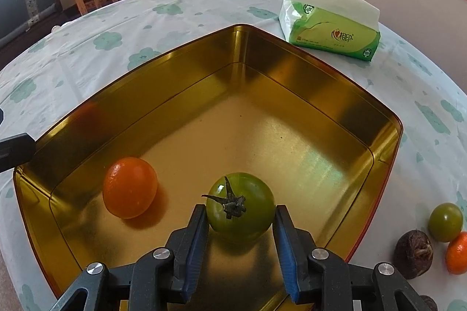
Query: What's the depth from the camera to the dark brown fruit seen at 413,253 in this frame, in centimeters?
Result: 11.3 cm.
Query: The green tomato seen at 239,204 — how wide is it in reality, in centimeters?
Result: 3.5 cm.
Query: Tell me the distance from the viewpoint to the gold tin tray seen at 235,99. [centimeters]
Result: 20.3 cm.
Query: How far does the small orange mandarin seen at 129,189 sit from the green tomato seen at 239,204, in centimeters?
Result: 6.6 cm.
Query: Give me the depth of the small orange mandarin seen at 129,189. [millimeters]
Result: 118 mm.
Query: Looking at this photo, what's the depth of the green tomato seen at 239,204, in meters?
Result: 0.102 m.
